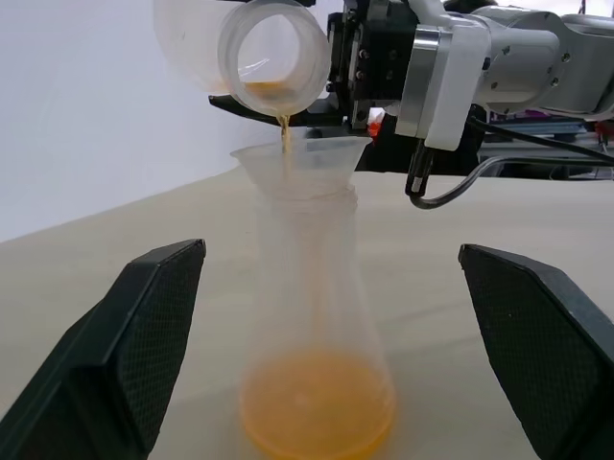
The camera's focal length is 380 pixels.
Looking at this photo, what's the depth of the spot at (525, 284) in centimeters? Leave out the unit.
Answer:
7.4
Which of the spot at (135, 306) and the spot at (469, 104) is the camera farther from?
Answer:
spot at (469, 104)
Figure out whether the spot at (530, 87) or the spot at (422, 24) is nearer the camera.
Answer:
spot at (422, 24)
How far is the spot at (422, 24) from the spot at (469, 104) in centimeters? Leave out the unit.
Answer:
5.0
